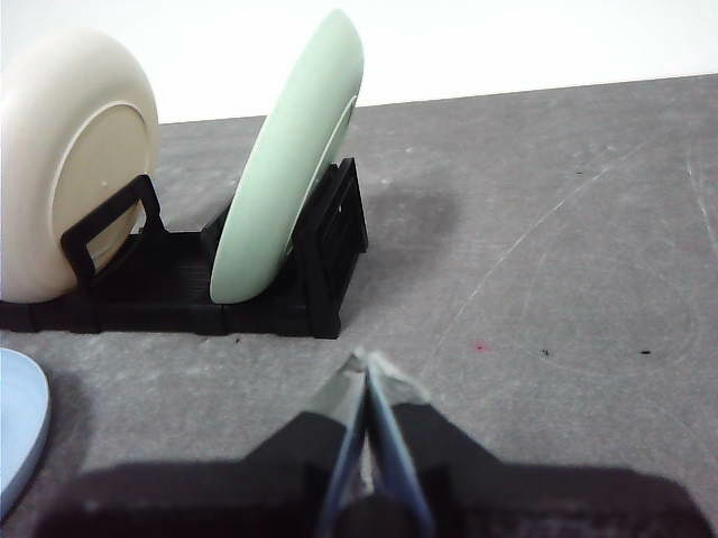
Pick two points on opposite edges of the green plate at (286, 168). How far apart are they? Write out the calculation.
True span ≈ 17.6 cm
Opposite edges: (217, 302), (356, 28)
Apparent span = √((356 − 217)² + (302 − 28)²) = 307 px
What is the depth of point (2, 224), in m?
0.28
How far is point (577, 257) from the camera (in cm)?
36.2
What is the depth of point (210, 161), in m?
0.64
